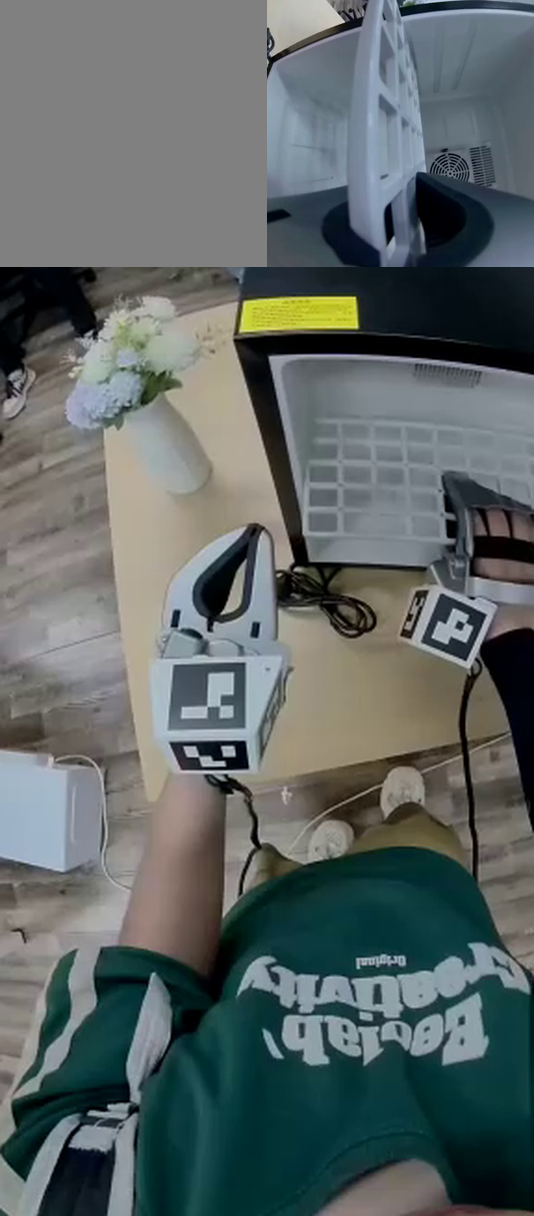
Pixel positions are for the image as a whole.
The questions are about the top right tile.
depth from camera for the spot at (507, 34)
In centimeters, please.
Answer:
10.9
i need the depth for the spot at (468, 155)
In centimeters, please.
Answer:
26.6
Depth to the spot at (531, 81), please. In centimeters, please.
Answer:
13.4
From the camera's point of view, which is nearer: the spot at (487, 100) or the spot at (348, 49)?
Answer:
spot at (348, 49)
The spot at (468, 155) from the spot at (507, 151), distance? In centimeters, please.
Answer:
8.5
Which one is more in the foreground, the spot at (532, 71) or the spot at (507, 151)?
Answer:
spot at (532, 71)
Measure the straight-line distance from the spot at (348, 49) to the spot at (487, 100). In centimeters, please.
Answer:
29.5
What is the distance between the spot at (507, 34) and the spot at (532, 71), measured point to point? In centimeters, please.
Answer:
6.8
